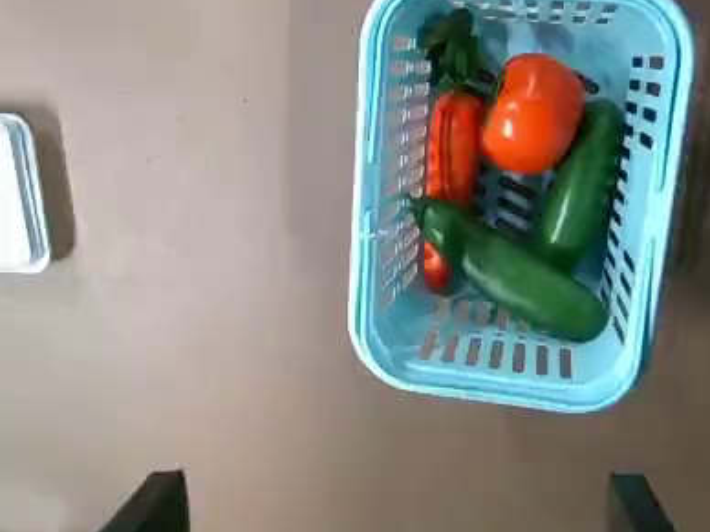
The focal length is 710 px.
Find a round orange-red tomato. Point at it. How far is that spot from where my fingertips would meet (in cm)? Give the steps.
Where the fingertips would meet: at (402, 479), depth ≈ 15.6 cm
Round orange-red tomato: at (531, 112), depth ≈ 49.9 cm
Ahead = object depth − fingertip depth = 49.9 − 15.6 = 34.3 cm
Right of the fingertips ≈ 7.2 cm
Down from the fingertips ≈ -13.9 cm
Total distance = √(ahead² + right² + down²) = √(34.3² + 7.2² + (-13.9)²) = 37.7 cm
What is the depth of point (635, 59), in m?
0.52
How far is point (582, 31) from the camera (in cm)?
55.3
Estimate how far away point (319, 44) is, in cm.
59.1
